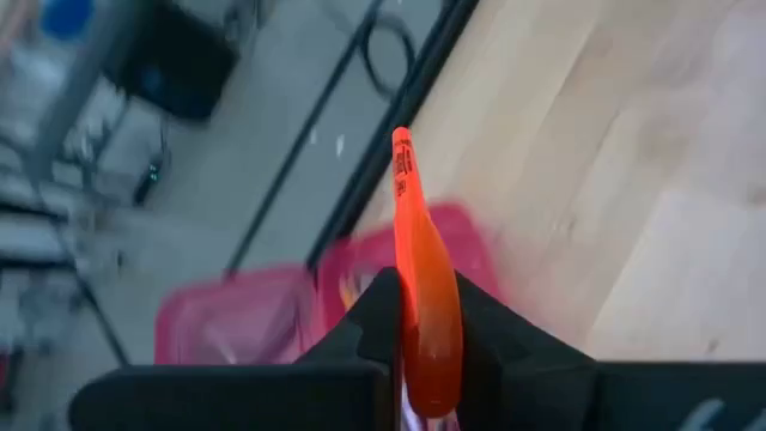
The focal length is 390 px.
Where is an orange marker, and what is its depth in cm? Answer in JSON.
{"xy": [432, 346], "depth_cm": 7.6}
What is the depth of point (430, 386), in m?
0.08
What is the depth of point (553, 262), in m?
0.27
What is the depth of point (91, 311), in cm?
224.3
